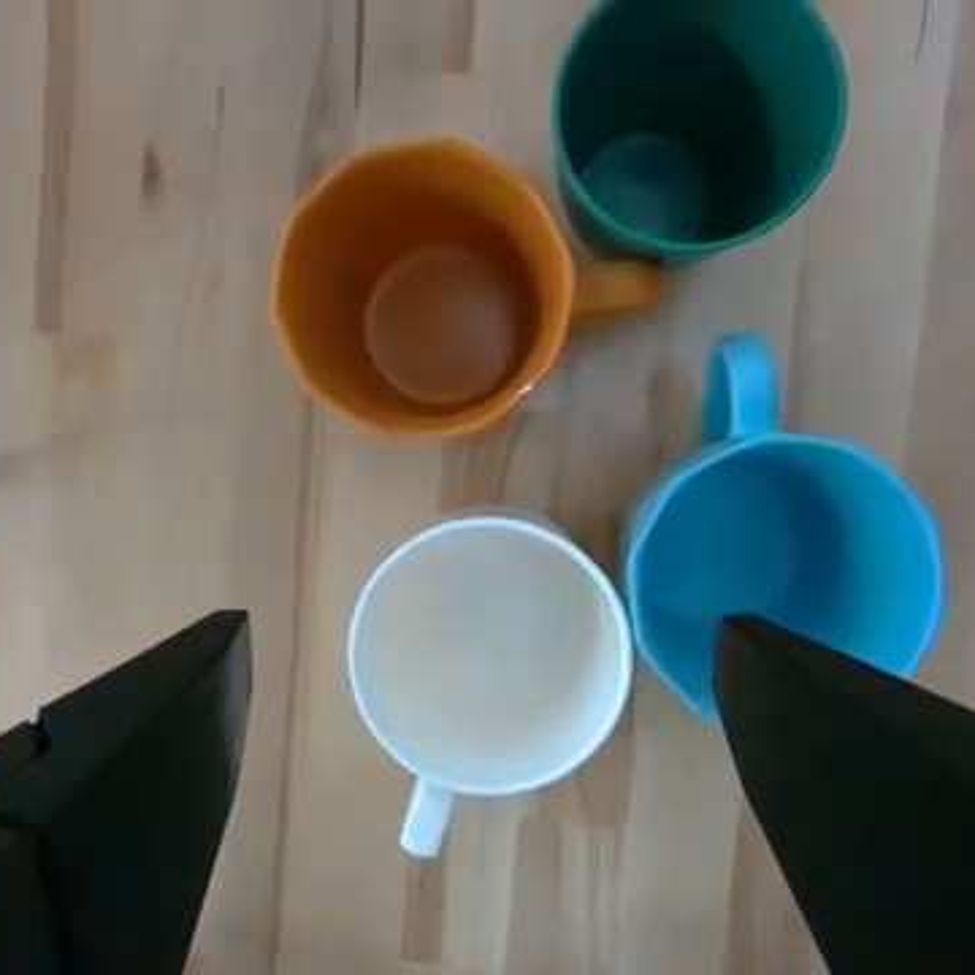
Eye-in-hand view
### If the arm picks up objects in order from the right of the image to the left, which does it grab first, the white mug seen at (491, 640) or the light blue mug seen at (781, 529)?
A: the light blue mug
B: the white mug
A

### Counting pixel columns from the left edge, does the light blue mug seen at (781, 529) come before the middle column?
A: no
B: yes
A

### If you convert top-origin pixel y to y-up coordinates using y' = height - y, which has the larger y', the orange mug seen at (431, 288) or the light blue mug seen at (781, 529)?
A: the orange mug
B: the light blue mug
A

